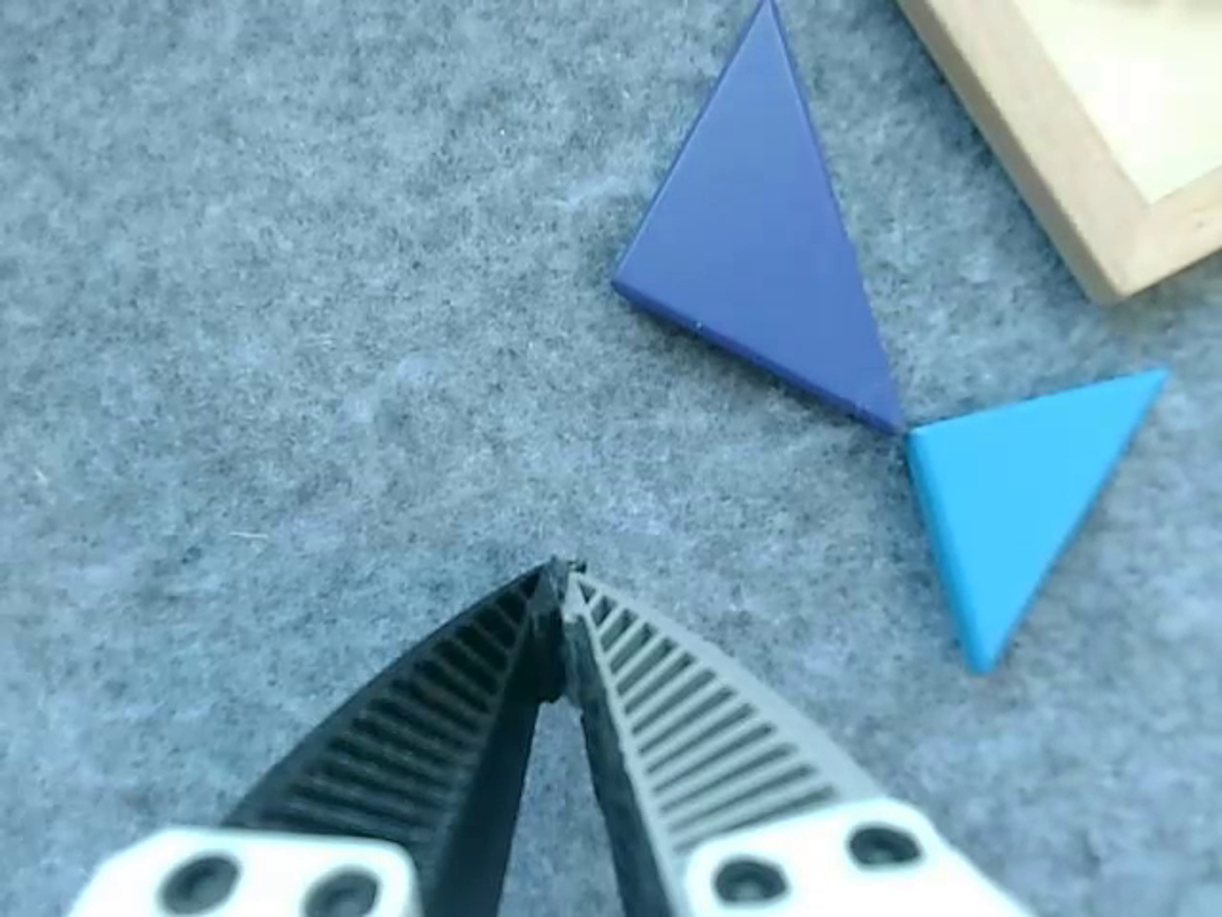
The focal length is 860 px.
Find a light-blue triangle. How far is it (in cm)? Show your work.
Location: (1012, 490)
Endpoints: (916, 428), (1077, 526)
Size in pixels = sqrt((1077 - 916)^2 + (526 - 428)^2) = 188 px
Physical size ≈ 2.4 cm
Distance from the camera = focal length * physical size / size in pixels = 860 * 2.4 / 188 = 11.0 cm
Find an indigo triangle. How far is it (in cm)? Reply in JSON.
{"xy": [762, 247], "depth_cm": 12.2}
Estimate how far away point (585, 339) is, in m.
0.135
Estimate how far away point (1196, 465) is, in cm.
11.9
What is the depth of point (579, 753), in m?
0.131
